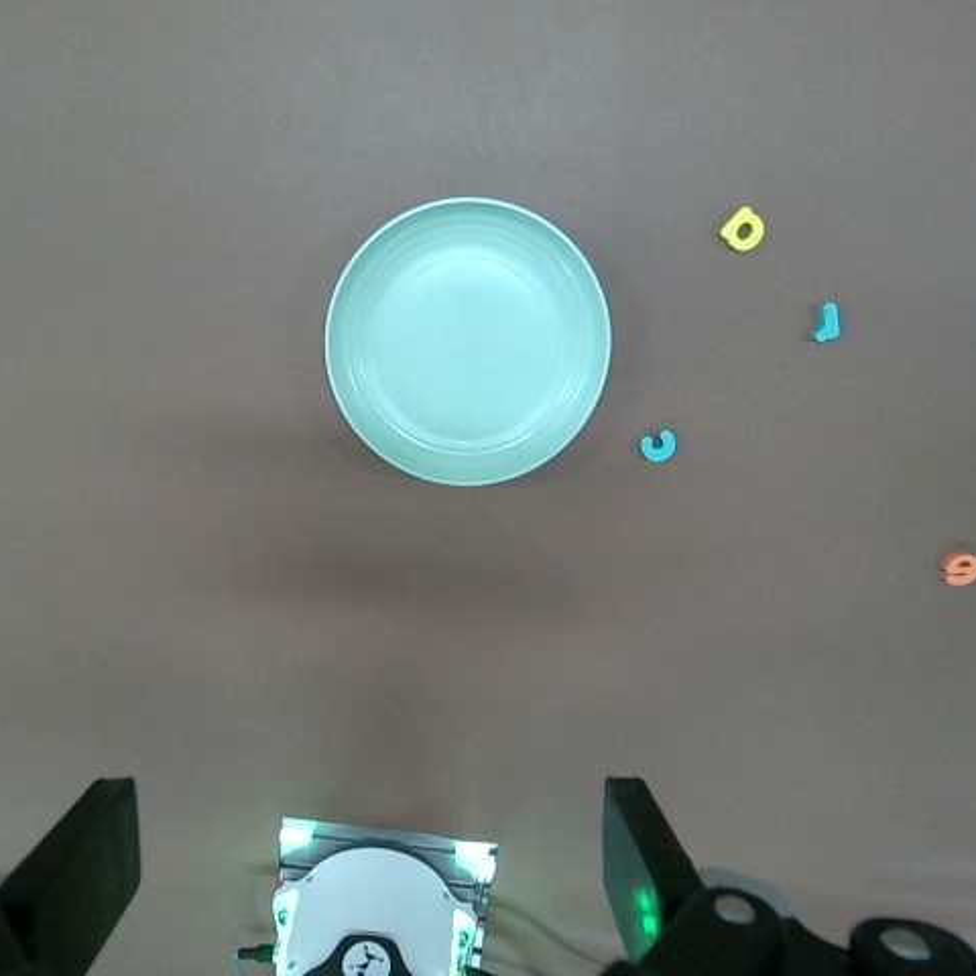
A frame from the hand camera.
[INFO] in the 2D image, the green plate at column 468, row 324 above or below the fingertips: Above
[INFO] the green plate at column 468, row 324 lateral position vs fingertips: Right 42mm
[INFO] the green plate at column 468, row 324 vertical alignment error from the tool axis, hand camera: Up 149mm
